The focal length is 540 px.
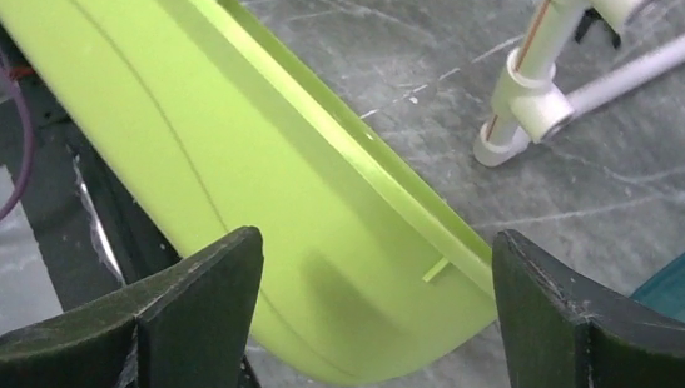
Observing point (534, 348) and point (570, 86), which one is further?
point (570, 86)

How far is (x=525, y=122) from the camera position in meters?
0.376

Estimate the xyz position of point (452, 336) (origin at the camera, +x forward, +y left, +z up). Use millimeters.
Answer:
(188, -39, -49)

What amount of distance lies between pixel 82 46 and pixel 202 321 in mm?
158

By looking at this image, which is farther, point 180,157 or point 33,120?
point 33,120

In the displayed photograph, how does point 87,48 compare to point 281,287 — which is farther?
point 87,48

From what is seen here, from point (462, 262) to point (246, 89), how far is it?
0.294 ft

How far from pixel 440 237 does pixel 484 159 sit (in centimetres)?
36.4

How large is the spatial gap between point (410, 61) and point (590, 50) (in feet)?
0.645

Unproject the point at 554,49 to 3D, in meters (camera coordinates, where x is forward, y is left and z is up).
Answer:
(0.318, -0.130, 0.089)

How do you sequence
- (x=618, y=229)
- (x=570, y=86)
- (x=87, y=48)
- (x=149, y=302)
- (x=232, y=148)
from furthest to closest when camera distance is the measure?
(x=570, y=86)
(x=618, y=229)
(x=87, y=48)
(x=232, y=148)
(x=149, y=302)

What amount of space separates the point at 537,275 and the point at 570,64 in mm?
519

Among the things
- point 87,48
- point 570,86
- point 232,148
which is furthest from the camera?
point 570,86

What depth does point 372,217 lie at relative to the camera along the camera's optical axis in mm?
171

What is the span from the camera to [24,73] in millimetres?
563

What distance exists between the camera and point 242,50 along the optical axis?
7.10 inches

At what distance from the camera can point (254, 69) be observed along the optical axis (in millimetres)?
179

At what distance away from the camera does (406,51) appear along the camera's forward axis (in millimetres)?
568

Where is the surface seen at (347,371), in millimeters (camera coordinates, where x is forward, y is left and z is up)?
(204, -2, -65)

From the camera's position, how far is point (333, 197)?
6.90 inches

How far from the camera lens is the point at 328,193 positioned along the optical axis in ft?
0.577

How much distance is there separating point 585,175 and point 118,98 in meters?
0.443

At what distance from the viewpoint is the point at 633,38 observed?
1.833ft
